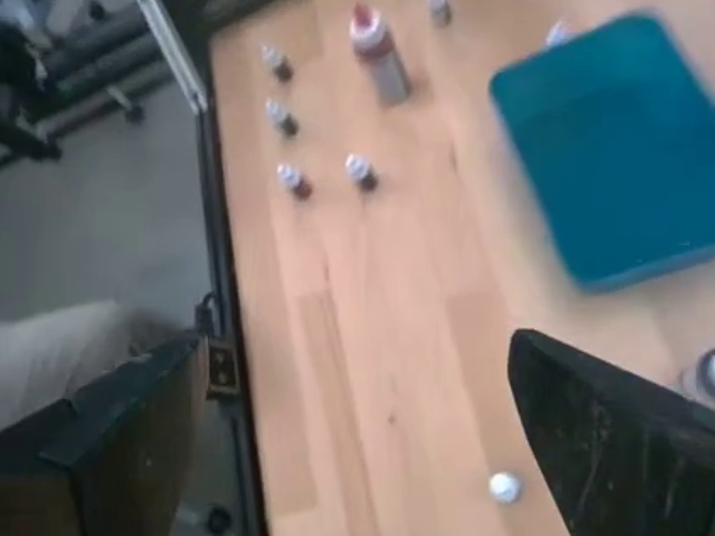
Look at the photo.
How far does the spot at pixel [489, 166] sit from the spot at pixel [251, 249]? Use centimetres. 24.2
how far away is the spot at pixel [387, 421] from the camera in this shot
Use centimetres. 45.1
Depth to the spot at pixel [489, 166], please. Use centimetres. 49.1
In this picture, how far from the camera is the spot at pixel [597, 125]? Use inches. 18.4
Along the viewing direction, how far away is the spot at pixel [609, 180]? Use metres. 0.451
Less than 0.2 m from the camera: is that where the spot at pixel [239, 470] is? No.
